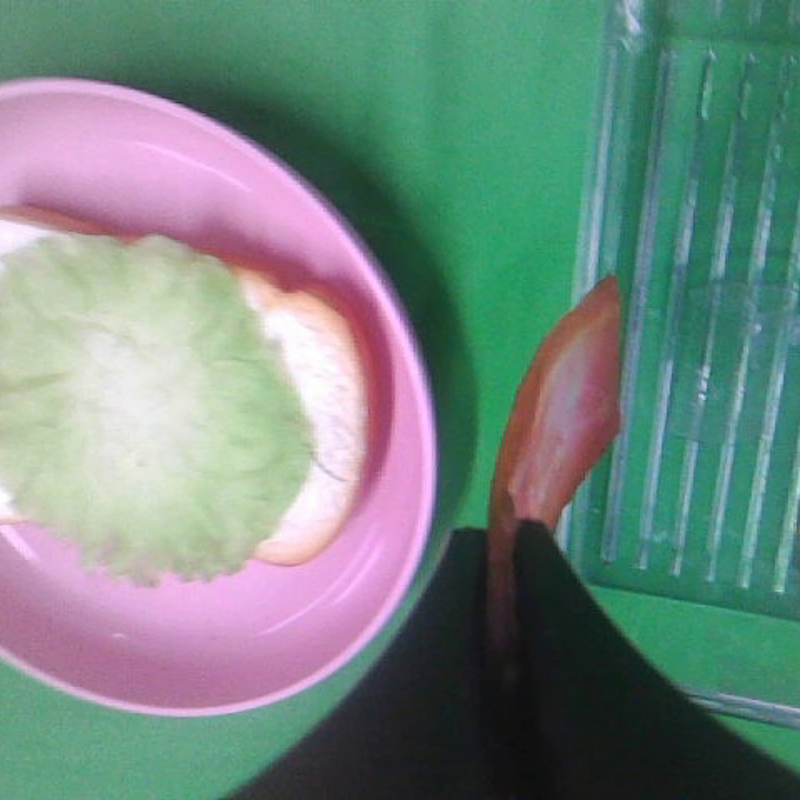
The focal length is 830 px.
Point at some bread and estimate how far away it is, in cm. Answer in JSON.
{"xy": [312, 334], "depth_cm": 25.0}
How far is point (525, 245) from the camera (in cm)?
25.7
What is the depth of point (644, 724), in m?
0.071
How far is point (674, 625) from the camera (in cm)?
28.2
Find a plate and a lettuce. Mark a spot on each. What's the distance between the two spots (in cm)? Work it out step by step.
Plate: pixel (117, 157), depth ≈ 26.4 cm
Lettuce: pixel (135, 415), depth ≈ 26.5 cm
Offset across the image ≈ 8.1 cm
Depth offset = 26.5 − 26.4 = 0.1 cm
Total distance = √(offset across the image² + depth offset²) = √(8.1² + 0.1²) = 8.1 cm
